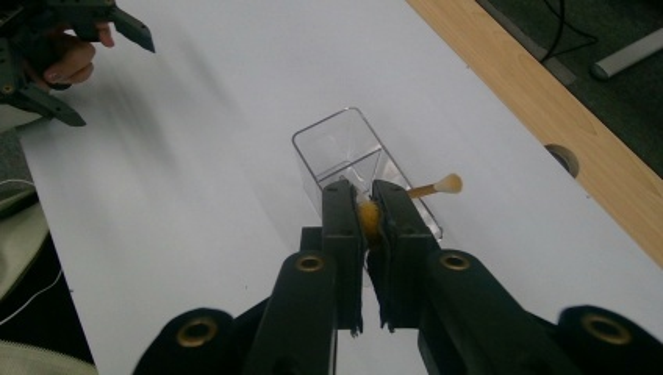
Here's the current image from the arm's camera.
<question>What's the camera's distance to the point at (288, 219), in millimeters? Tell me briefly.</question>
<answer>Maybe 348 mm.</answer>
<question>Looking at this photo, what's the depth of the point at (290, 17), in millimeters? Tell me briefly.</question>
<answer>Around 443 mm.</answer>
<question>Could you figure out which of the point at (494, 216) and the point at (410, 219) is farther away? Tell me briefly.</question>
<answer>Farther: the point at (494, 216)</answer>
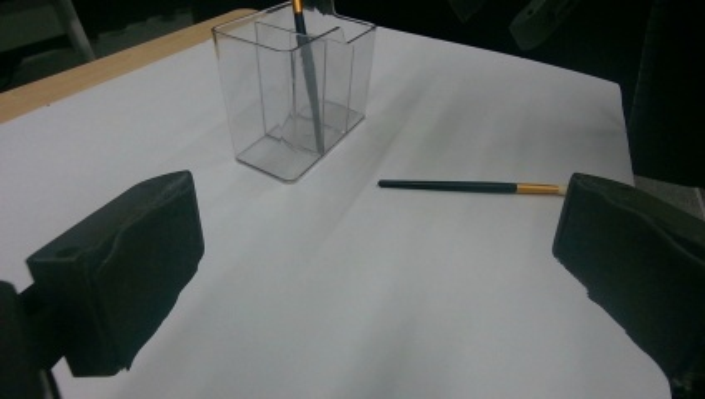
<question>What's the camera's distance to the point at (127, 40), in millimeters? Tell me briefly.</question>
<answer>Maybe 1957 mm.</answer>
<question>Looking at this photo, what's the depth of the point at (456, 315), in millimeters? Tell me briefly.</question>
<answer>Around 204 mm.</answer>
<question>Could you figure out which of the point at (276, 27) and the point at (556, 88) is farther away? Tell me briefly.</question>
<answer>Farther: the point at (556, 88)</answer>
